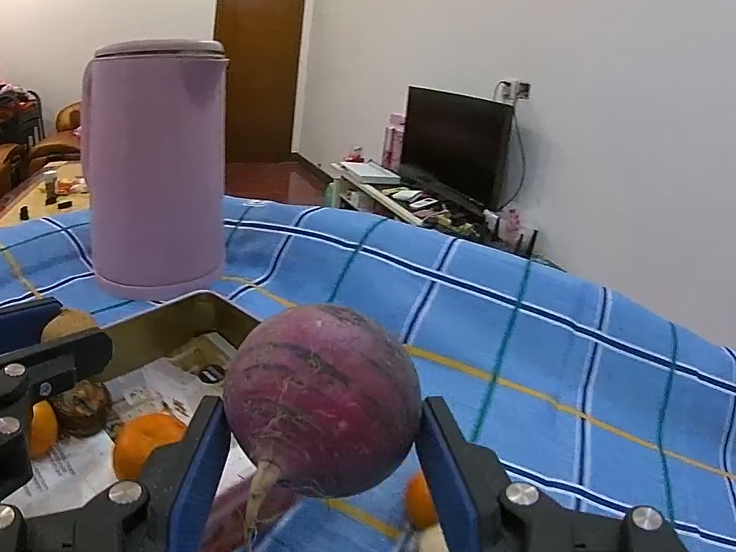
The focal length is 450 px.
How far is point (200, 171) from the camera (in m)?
0.367
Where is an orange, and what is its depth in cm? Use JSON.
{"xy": [147, 432], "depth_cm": 19.9}
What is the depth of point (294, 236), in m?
0.450
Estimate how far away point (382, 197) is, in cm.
204.1
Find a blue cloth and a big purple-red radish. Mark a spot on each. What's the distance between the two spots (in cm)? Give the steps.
Blue cloth: pixel (598, 402), depth ≈ 29.4 cm
Big purple-red radish: pixel (320, 393), depth ≈ 9.5 cm
Difference in the image plane ≈ 22.8 cm
Depth difference = 29.4 − 9.5 = 19.9 cm
Distance = √(difference in the image plane² + depth difference²) = √(22.8² + 19.9²) = 30.3 cm
